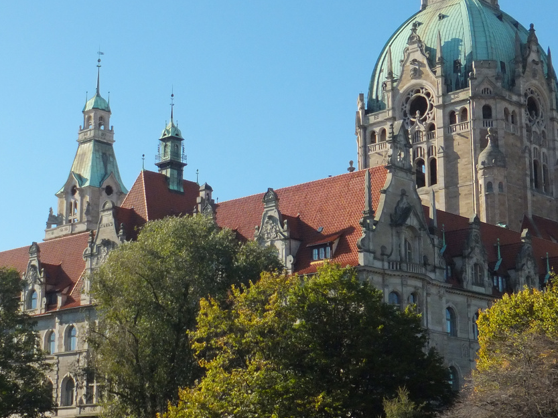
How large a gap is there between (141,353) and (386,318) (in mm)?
12955

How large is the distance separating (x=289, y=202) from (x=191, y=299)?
745 inches

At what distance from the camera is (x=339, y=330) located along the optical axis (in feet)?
178

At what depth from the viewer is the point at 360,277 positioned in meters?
67.3

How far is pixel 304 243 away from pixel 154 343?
16901 millimetres

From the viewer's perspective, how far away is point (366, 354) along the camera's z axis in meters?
53.6

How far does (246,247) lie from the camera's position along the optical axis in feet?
204

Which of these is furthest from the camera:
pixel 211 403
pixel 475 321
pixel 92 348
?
pixel 475 321

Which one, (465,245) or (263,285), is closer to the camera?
(263,285)

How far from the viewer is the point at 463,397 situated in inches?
2100

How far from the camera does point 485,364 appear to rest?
178 feet

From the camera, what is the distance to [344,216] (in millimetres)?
72093

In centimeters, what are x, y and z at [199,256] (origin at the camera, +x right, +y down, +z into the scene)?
(-418, 252, 5973)

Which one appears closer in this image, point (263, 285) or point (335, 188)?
point (263, 285)

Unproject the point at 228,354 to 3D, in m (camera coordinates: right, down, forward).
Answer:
(-2.44, 7.00, 54.30)

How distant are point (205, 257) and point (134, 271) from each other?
3.83m

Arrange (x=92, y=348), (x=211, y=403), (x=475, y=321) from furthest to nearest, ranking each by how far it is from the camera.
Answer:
1. (x=475, y=321)
2. (x=92, y=348)
3. (x=211, y=403)

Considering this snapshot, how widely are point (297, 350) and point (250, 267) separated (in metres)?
9.04

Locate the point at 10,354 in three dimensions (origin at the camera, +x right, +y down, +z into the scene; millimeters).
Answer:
(-15538, 8458, 64984)

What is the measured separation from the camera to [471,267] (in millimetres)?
76233

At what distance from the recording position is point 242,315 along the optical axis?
5387 cm

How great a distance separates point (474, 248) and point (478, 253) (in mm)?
521
